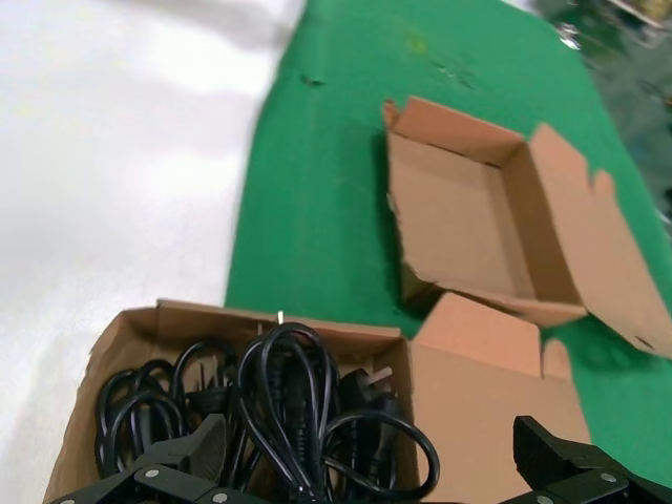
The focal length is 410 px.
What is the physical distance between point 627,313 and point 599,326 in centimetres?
3.5

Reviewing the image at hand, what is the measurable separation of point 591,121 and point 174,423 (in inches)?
33.04

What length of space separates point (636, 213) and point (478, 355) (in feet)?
1.571

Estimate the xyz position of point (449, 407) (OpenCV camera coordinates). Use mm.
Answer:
(86, 118, 314)

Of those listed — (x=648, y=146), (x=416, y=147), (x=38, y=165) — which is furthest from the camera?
(x=648, y=146)

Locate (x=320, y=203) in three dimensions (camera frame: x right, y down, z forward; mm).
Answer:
(-18, -53, 423)

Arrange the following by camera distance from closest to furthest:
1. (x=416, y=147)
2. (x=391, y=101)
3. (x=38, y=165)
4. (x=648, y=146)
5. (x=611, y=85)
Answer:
(x=38, y=165) < (x=391, y=101) < (x=416, y=147) < (x=648, y=146) < (x=611, y=85)

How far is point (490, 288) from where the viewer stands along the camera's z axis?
0.453 m

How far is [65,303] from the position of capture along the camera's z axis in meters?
0.294

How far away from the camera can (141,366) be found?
0.934ft

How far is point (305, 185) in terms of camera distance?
1.400 feet

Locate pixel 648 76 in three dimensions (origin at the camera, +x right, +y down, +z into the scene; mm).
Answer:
(2684, -1545, 3520)

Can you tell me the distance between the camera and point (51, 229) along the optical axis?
31.6cm

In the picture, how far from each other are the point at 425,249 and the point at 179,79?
32.3 cm

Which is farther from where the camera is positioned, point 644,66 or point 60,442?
point 644,66

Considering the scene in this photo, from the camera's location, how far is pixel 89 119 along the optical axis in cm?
37.6

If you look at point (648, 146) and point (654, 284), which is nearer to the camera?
point (654, 284)

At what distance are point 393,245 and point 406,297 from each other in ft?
0.231

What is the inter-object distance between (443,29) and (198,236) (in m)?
0.609

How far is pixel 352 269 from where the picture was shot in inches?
15.67

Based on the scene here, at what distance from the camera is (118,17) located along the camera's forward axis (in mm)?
452

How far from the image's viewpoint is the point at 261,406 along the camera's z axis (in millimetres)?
235

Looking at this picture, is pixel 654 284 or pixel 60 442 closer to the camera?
pixel 60 442
